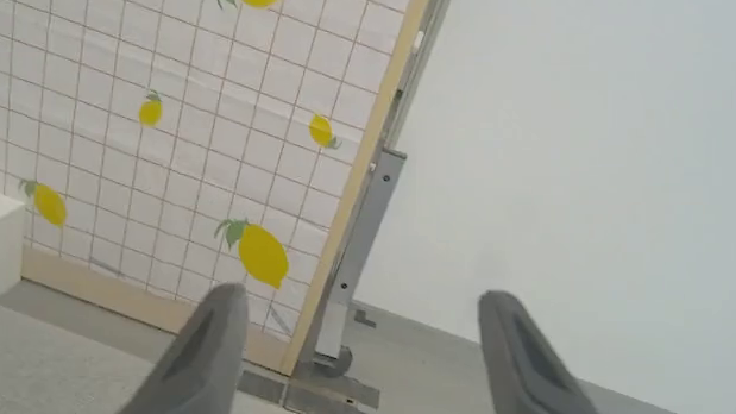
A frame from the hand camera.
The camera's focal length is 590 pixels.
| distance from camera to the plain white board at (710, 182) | 94.0 centimeters |
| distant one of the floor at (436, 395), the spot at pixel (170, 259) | the floor at (436, 395) |
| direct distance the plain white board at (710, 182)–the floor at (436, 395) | 56.2 centimeters |
